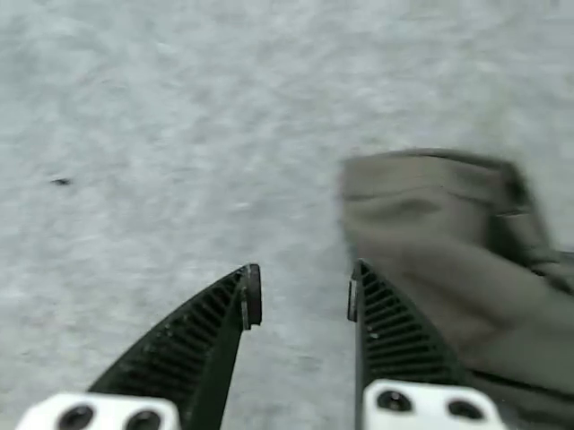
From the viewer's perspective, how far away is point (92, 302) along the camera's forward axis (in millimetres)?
196

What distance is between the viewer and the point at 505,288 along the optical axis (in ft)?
0.560

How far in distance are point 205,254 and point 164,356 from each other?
10.8 centimetres

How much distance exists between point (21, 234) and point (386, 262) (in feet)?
0.570

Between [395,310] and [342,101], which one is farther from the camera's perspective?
[342,101]

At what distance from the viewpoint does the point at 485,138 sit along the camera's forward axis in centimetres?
19.9

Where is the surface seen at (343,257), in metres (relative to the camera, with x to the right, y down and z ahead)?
(0.032, 0.023, 0.197)

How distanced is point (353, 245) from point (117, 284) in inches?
4.53

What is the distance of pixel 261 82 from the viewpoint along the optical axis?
7.96 inches

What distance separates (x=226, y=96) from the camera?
202 mm

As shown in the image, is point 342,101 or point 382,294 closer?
point 382,294

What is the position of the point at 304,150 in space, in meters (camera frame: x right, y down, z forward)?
(0.014, -0.029, 0.200)

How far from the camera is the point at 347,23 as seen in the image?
8.04 inches

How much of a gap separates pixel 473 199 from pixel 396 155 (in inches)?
1.59

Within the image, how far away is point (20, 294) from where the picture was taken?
19.7 cm

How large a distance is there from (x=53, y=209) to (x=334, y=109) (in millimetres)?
145

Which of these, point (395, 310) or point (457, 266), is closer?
point (395, 310)

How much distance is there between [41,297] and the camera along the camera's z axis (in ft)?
0.646

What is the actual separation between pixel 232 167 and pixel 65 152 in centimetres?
8.2

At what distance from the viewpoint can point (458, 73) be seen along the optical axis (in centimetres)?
20.2

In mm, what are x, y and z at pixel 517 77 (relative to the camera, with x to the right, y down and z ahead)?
(118, -65, 201)
